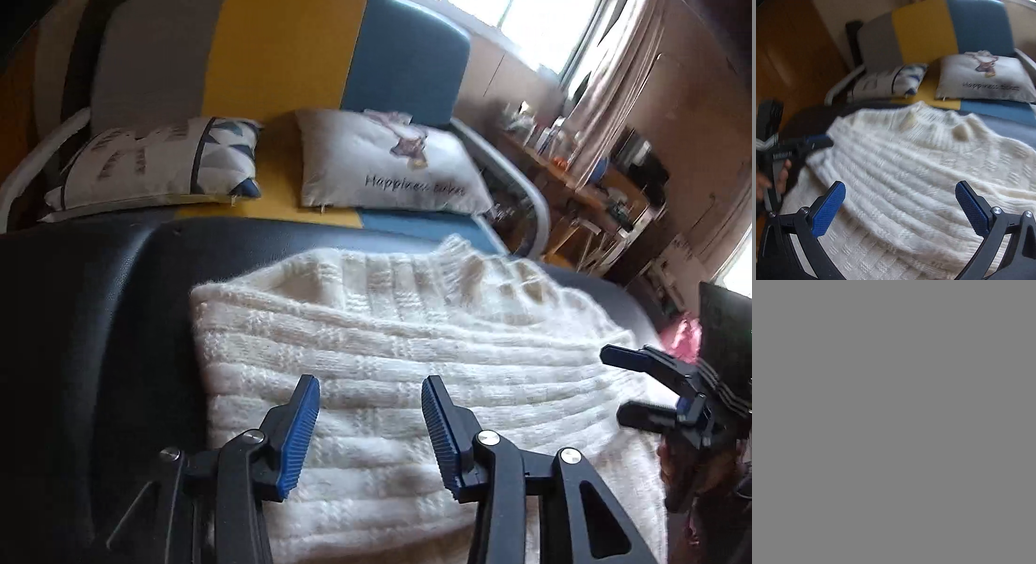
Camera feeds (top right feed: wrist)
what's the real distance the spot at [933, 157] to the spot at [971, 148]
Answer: 56 millimeters.
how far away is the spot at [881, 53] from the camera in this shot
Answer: 816 millimeters.
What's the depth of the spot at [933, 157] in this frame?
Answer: 174 millimeters.
